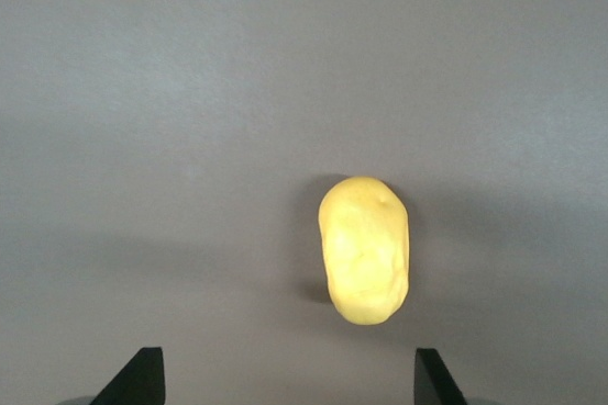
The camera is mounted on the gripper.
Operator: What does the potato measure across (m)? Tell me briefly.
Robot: Approximately 0.053 metres.
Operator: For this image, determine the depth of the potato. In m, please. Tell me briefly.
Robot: Roughly 0.254 metres.
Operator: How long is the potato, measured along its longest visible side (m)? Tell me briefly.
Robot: Maybe 0.091 metres.
